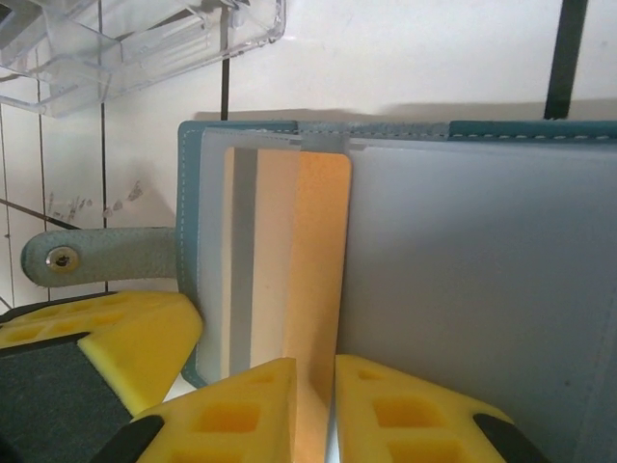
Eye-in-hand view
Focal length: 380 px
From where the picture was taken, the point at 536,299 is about 6.7 cm away.
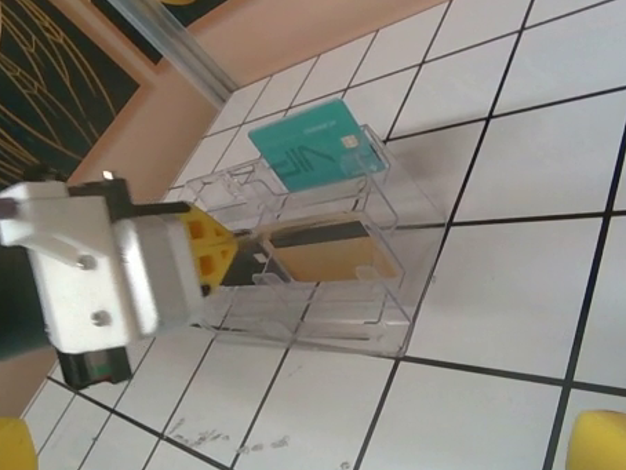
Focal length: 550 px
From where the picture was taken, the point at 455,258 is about 35.2 cm away.
